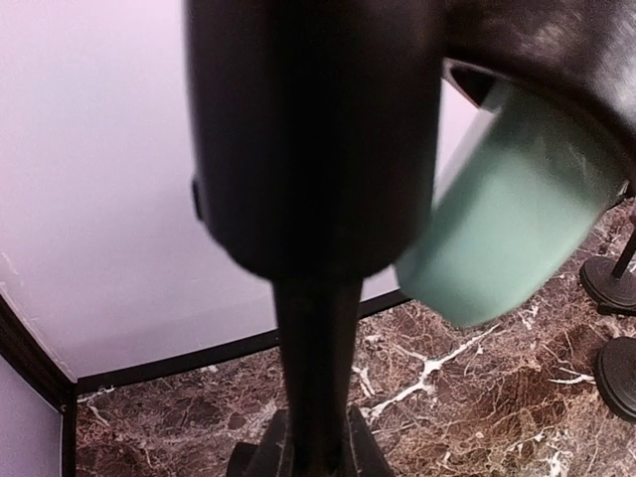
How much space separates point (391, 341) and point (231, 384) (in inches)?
6.47

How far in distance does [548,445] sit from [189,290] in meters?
0.36

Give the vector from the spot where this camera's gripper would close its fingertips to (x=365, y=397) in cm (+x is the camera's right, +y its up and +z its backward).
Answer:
(4.8, -8.8, -19.1)

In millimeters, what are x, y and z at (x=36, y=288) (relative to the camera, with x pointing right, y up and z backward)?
(-247, -44, -237)

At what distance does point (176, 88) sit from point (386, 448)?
31.7 cm

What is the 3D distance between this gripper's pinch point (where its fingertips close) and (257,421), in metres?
0.21

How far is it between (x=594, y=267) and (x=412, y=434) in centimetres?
36.1

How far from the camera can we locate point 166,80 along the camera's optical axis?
20.0 centimetres

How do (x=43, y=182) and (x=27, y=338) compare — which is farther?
(x=27, y=338)

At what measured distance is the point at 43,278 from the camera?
23.6cm

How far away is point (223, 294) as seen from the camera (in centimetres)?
31.6

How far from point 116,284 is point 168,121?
0.15 meters

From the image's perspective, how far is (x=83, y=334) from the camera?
0.928 ft

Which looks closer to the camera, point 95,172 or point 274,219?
point 274,219

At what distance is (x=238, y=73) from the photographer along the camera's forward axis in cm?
2.9

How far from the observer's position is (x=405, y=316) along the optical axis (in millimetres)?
356

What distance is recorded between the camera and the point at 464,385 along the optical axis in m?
0.28

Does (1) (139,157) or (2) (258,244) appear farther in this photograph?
(1) (139,157)

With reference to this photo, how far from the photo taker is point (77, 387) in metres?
0.29

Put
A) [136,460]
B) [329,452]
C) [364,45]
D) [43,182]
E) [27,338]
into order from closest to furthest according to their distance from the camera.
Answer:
[364,45] → [329,452] → [43,182] → [136,460] → [27,338]

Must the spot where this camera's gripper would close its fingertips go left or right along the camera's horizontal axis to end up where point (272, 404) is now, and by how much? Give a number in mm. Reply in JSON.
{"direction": "left", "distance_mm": 36}

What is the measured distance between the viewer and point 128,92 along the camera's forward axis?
0.635 feet

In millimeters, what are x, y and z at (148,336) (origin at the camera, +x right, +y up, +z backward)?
(-165, -99, -313)

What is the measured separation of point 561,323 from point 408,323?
0.20 metres

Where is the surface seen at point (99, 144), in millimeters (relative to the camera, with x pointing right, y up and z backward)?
(-149, 67, -204)

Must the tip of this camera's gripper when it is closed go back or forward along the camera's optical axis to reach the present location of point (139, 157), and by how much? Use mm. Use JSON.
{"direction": "forward", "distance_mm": 128}

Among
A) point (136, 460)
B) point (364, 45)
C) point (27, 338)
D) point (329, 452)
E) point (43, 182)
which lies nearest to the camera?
point (364, 45)
